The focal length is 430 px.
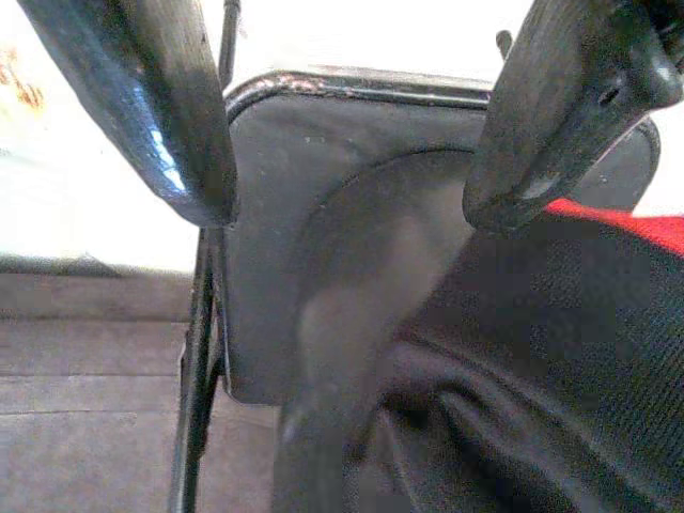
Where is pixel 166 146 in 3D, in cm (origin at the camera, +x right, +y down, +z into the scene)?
(-2.6, -1.7, 6.4)

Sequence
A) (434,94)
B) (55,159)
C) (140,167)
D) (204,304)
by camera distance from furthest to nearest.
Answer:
1. (55,159)
2. (204,304)
3. (434,94)
4. (140,167)

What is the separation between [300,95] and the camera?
0.936 ft

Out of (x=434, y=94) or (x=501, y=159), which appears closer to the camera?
(x=501, y=159)

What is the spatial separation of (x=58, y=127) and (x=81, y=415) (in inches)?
17.32

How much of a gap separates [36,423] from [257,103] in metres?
0.44

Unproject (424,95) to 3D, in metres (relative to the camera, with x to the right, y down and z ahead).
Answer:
(0.056, -0.113, 0.294)

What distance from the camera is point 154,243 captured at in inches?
30.45

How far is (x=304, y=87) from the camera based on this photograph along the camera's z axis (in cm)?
28.3

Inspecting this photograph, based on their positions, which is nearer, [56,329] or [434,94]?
[434,94]

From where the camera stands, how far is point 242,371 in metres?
0.43

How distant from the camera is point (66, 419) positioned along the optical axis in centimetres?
47.2

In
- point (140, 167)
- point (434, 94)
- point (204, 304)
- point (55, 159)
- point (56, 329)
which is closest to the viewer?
point (140, 167)

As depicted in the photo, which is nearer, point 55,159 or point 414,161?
point 414,161

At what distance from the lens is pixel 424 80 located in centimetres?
29.5

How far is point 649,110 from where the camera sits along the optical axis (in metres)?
0.06

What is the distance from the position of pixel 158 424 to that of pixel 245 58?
0.52 meters

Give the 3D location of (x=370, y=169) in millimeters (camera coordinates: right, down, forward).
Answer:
(20, -67, 316)

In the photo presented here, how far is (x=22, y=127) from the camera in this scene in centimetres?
64.8

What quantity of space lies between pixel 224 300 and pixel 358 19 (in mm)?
473

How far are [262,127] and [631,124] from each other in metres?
0.26

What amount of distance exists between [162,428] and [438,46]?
2.123 feet

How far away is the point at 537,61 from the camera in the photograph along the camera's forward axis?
71 millimetres
